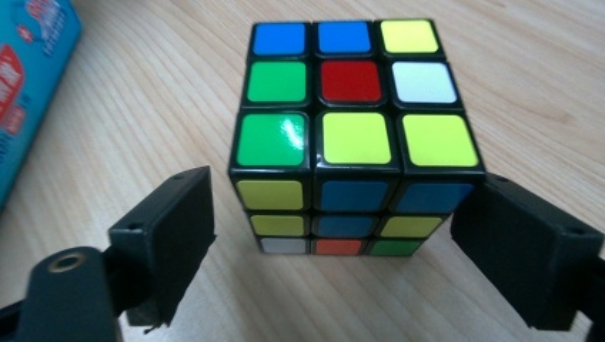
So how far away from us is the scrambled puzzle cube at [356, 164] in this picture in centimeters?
6.0
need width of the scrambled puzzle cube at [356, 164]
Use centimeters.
4.9
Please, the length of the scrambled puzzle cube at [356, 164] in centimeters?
7.2
